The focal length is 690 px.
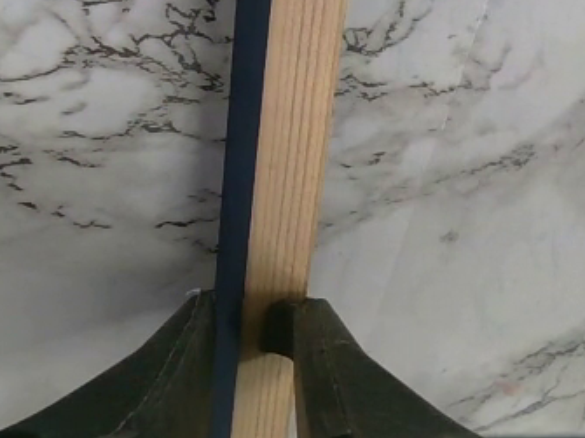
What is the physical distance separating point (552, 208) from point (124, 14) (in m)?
0.131

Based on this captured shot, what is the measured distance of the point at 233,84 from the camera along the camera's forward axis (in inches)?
5.58

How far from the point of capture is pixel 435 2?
0.508ft

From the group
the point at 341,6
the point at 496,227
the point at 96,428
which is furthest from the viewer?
the point at 496,227

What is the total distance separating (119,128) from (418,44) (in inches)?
2.76

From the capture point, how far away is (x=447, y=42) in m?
0.160

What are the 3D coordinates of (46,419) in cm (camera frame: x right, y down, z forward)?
(-3.0, 2.4, 8.2)

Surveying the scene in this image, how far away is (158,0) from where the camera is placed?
0.430 feet

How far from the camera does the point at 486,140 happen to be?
0.579ft

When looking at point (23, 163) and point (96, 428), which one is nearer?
point (96, 428)

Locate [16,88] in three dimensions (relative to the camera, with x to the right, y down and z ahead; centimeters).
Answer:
(-5.1, -2.4, 12.7)

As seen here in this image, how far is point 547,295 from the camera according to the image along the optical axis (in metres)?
0.211

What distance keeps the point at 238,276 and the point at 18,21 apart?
65 millimetres

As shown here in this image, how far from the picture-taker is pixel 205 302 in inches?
5.53

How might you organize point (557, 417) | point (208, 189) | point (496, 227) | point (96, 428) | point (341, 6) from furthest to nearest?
point (557, 417) > point (496, 227) > point (208, 189) > point (341, 6) > point (96, 428)

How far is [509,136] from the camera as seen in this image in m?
0.179

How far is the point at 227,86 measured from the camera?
0.143 meters

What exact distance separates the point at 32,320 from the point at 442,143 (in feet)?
0.345

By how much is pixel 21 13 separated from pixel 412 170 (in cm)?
9.6

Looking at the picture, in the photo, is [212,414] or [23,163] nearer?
[23,163]

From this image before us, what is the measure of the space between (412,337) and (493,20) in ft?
0.289

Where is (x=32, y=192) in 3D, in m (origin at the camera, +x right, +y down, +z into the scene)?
(-0.052, -0.005, 0.136)

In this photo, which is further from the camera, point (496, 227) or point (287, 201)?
point (496, 227)
